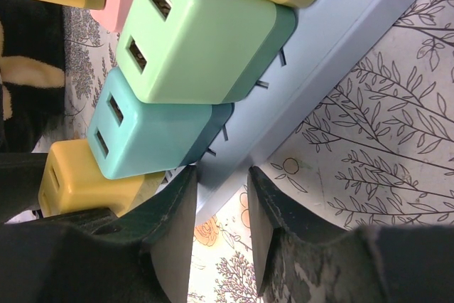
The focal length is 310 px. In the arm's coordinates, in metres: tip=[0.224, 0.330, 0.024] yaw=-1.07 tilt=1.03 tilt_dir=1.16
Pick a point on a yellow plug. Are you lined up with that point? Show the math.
Yellow plug: at (76, 189)
Spot straight below the gripper: (222, 173)
Error right in the image ≈ -0.015 m
Error up in the image ≈ 0.002 m
Image right, in the arm's axes = (cos(yaw), sin(yaw)) = (cos(-1.07), sin(-1.07)) = (0.480, -0.877)
Image up, in the arm's axes = (-sin(yaw), cos(yaw)) = (0.877, 0.480)
Move = error right · image right + error up · image up = -0.015 · (0.480, -0.877) + 0.002 · (0.877, 0.480) = (-0.005, 0.014) m
New position = tip + move = (0.224, 0.330) + (-0.005, 0.014) = (0.219, 0.344) m
Distance to move = √((-0.005)² + 0.014²) = 0.015 m
Lined up (within 0.02 m)? 0.015 < 0.02, so yes
